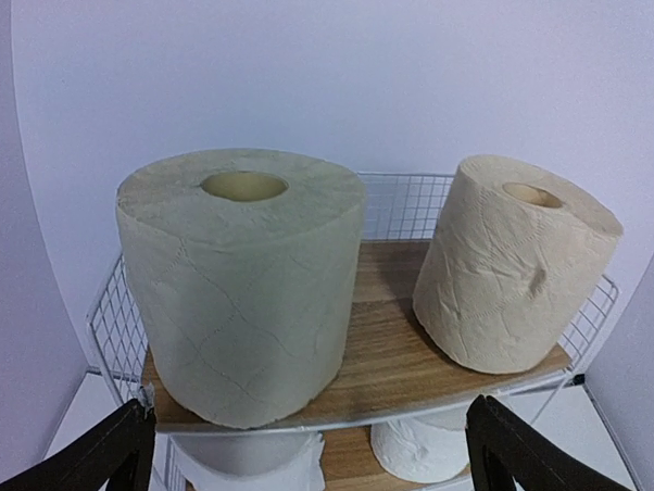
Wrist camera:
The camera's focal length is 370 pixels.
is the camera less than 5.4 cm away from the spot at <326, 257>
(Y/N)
N.
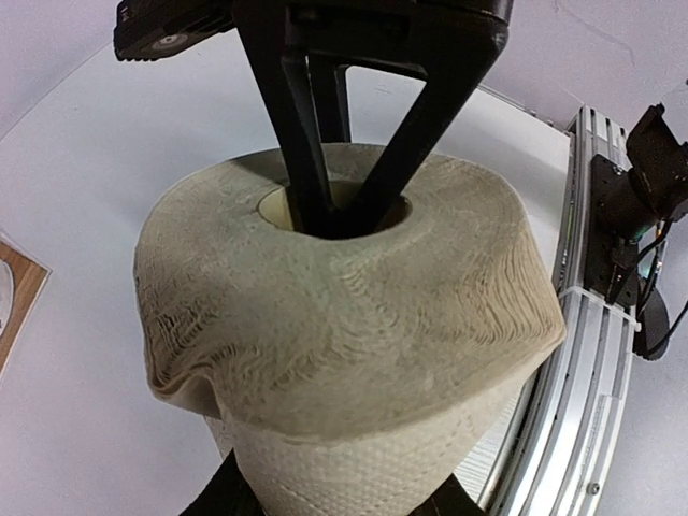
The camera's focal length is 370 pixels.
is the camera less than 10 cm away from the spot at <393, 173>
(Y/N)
Y.
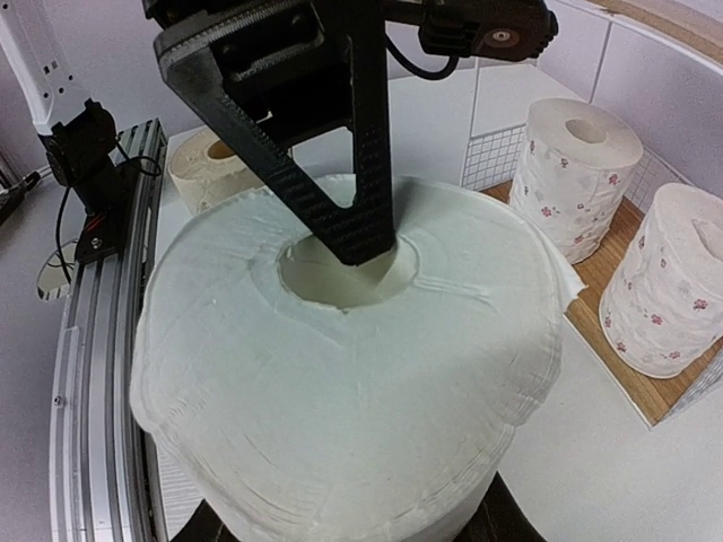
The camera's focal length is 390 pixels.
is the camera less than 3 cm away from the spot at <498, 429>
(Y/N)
N.
